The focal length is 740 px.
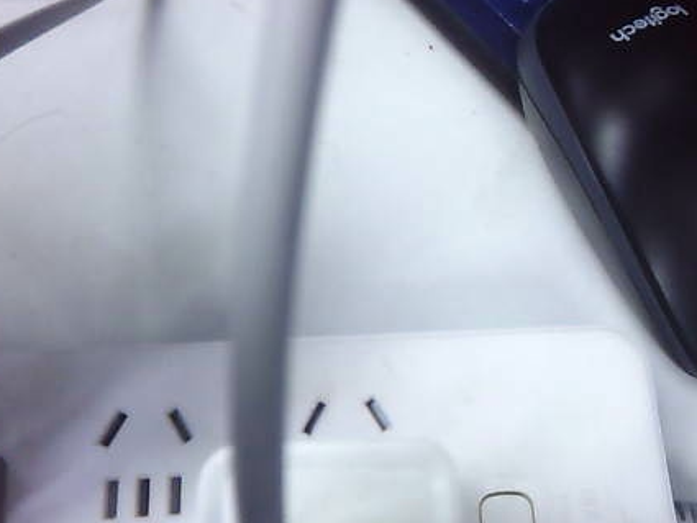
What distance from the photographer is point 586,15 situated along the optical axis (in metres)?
0.186

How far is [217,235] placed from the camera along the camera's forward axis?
0.211 metres

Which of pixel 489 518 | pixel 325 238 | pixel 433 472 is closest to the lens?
pixel 433 472

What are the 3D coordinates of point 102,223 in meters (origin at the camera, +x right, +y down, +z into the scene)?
(-0.067, -0.010, 0.212)

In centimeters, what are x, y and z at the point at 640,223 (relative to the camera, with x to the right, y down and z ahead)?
(6.8, -0.9, 17.0)

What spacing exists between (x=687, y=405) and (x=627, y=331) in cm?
2.5

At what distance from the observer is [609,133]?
173 millimetres

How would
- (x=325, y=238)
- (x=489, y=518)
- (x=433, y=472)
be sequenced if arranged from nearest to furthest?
(x=433, y=472), (x=489, y=518), (x=325, y=238)

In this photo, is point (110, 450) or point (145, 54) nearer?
point (110, 450)

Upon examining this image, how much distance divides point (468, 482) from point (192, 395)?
6.3 cm

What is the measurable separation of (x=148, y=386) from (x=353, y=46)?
12.2 cm

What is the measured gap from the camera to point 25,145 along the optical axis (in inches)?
8.67

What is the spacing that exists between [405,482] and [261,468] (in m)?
0.026

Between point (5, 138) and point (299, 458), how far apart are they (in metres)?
0.167

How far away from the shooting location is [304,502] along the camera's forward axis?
92 millimetres

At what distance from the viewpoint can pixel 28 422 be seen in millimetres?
164

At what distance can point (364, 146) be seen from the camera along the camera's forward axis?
0.220 metres

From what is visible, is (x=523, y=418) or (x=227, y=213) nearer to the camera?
(x=523, y=418)

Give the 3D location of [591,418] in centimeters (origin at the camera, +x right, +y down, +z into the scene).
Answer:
(5.4, 3.5, 16.0)

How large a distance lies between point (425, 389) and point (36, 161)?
0.427ft

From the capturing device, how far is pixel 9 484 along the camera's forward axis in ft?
0.522

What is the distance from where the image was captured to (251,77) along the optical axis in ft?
0.747

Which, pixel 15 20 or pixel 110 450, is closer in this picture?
pixel 110 450
